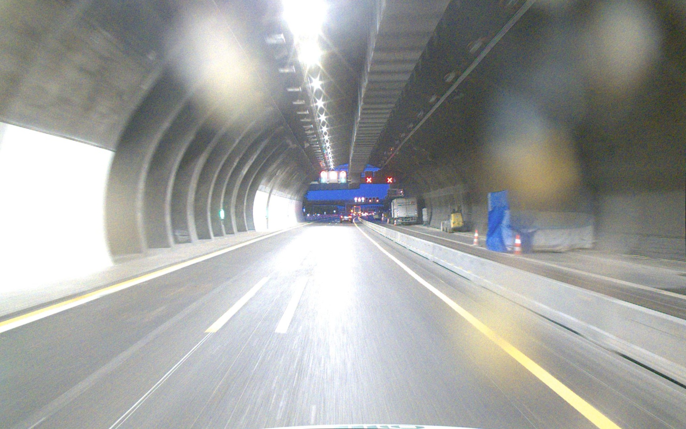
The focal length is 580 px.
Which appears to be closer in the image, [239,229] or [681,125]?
[681,125]

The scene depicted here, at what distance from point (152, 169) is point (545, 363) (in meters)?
18.3

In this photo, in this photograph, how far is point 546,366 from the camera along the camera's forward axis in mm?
5798

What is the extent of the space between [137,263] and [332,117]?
1000 inches

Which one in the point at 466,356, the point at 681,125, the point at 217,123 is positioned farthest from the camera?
the point at 217,123

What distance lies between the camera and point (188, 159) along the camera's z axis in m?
24.6

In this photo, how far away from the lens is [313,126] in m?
37.8

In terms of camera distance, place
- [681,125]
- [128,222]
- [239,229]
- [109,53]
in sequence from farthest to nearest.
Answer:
[239,229], [128,222], [681,125], [109,53]

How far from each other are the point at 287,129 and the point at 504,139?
1339 centimetres

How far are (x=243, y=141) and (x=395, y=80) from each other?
1194cm

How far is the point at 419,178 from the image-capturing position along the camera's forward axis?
214ft

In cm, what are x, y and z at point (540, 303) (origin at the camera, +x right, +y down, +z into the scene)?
(295, 135, 889)

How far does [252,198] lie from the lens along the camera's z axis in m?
43.3

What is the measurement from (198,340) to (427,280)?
722cm

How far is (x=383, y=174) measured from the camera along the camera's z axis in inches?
2976

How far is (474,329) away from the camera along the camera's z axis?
758 cm

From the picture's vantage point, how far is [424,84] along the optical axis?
3002 centimetres

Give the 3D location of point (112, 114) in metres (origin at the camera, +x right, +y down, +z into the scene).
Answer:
(-5.95, -2.32, 14.52)

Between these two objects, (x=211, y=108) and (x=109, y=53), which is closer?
(x=109, y=53)

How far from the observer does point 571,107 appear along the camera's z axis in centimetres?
2185

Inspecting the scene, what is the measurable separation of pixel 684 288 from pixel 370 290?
22.1 ft

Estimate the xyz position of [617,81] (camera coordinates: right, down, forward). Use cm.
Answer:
(842, -387, 1805)

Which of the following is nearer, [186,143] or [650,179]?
[650,179]
